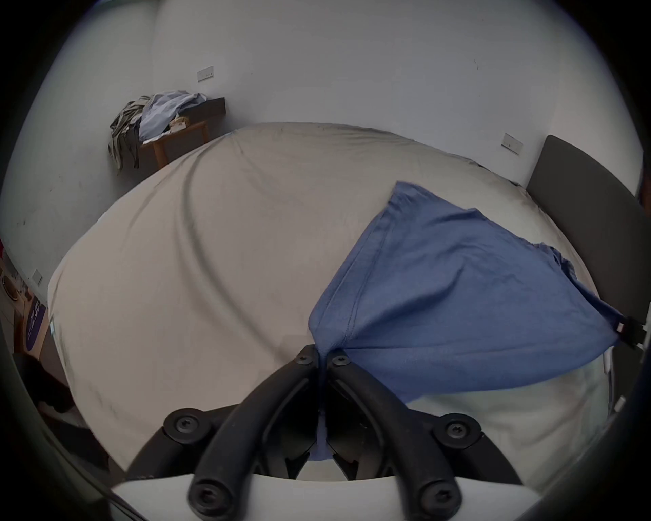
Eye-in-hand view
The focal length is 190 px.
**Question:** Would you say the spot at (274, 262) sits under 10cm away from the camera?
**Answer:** Nope.

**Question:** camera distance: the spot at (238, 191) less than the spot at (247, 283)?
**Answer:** Nope.

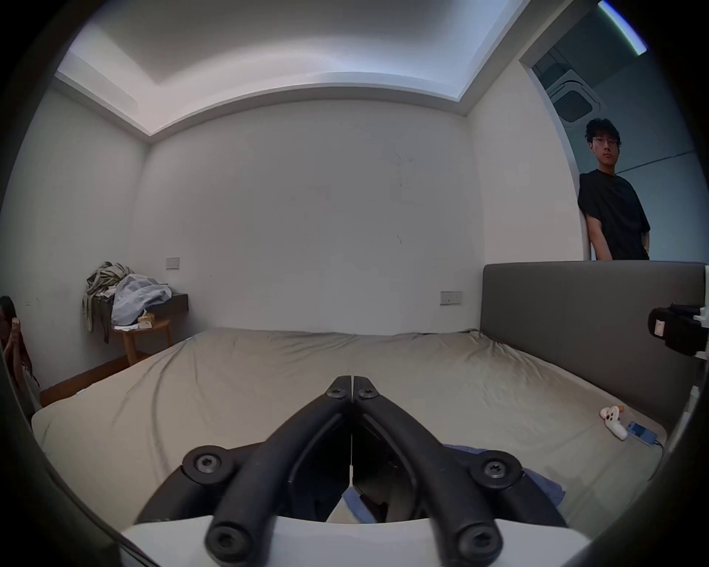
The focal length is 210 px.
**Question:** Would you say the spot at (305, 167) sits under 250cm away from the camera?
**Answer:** Yep.

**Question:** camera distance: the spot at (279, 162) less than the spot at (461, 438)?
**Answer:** Nope.

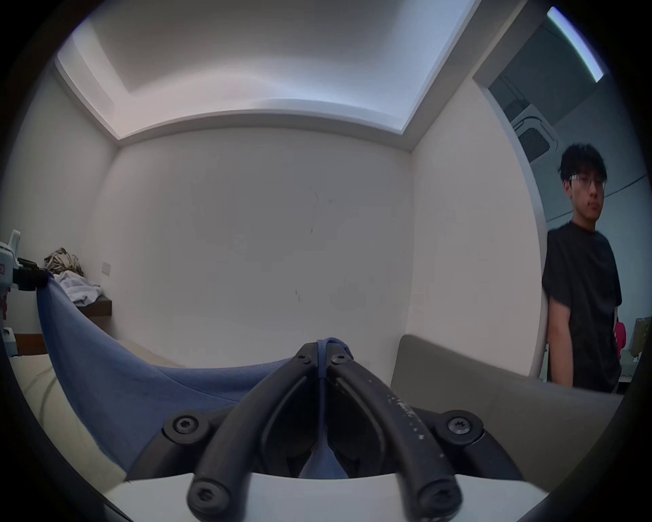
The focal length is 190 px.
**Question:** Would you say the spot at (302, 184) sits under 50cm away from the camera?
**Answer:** Nope.

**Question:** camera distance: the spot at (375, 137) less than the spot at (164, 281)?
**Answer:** Nope.

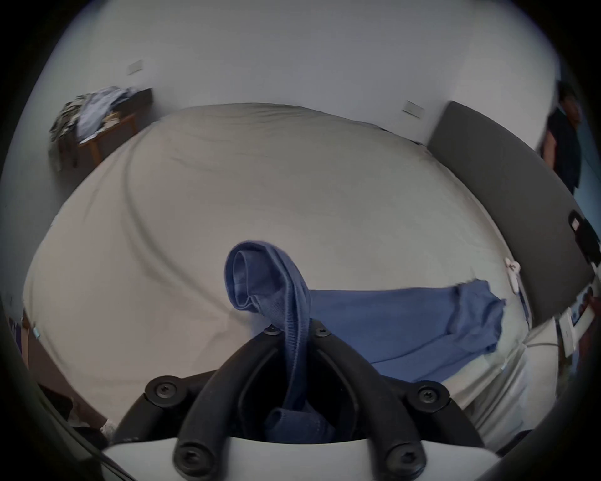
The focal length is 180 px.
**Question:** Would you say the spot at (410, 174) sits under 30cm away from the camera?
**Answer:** Nope.

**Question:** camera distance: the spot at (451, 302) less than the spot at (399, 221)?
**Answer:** Yep.

